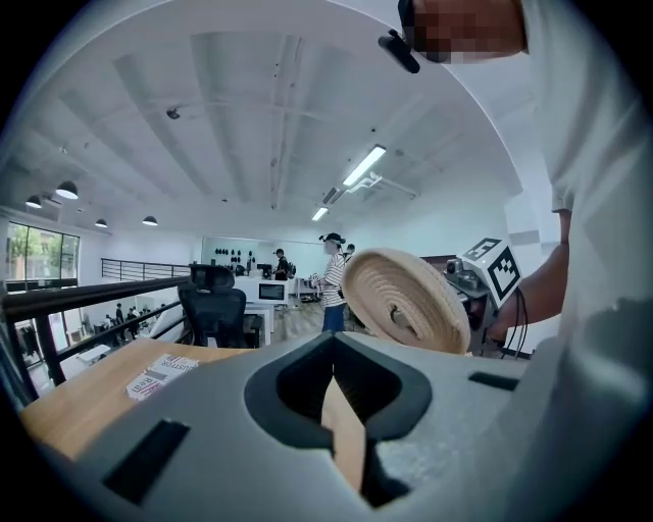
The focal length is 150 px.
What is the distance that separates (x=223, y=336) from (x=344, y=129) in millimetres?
3149

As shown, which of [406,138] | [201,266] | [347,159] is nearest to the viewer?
[201,266]

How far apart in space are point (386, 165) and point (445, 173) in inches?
45.31

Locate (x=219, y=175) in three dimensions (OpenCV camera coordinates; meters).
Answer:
(-3.134, -2.385, 3.593)

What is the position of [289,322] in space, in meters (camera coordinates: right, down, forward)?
(-0.807, 1.324, 2.974)

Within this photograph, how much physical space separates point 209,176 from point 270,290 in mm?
4492

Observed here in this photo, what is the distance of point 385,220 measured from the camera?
154.94 inches

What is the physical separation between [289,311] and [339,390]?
3.597 meters

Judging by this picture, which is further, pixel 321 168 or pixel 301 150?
pixel 321 168

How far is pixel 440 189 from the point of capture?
2394mm

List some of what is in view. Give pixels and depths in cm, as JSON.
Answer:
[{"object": "lid", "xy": [407, 298], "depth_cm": 15.8}]

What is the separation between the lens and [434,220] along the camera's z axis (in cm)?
257.6

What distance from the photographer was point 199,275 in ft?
2.602

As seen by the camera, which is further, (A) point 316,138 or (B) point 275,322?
(B) point 275,322

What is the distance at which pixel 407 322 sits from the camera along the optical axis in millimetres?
174

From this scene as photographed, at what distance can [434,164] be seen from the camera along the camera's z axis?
2.293 metres

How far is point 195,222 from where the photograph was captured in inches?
176.60

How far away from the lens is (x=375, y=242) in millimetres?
4305
